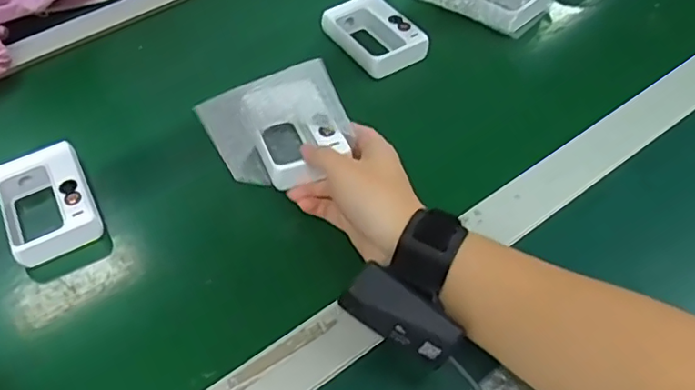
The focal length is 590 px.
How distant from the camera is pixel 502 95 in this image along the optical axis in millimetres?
673

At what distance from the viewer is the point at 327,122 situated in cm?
45.5

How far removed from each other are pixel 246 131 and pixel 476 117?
35.6 centimetres

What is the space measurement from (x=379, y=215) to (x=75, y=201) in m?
0.236

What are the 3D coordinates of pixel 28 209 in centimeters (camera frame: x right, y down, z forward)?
(-26.4, 1.2, 46.7)

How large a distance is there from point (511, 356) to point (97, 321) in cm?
27.6

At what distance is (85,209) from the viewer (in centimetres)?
43.3

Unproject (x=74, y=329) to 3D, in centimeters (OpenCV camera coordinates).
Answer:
(-19.1, 9.4, 40.0)

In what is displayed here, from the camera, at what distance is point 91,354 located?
1.312 ft

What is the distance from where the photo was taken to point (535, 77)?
0.621 metres

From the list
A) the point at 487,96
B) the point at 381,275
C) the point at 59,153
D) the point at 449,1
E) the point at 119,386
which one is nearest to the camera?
the point at 381,275

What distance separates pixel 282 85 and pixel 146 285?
196mm

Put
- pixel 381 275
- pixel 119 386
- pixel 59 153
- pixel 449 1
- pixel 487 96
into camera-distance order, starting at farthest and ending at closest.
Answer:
pixel 487 96
pixel 449 1
pixel 59 153
pixel 119 386
pixel 381 275

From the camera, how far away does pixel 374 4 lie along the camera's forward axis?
58.5 centimetres

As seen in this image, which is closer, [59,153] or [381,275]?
[381,275]

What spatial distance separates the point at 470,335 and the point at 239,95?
0.850ft

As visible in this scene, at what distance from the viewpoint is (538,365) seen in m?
0.356

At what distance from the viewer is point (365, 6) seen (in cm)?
58.6

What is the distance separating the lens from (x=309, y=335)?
1.303 ft

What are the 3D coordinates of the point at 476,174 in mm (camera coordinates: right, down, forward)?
(162, -28, 767)

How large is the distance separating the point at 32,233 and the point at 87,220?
74 mm

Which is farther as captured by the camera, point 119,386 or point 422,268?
point 119,386
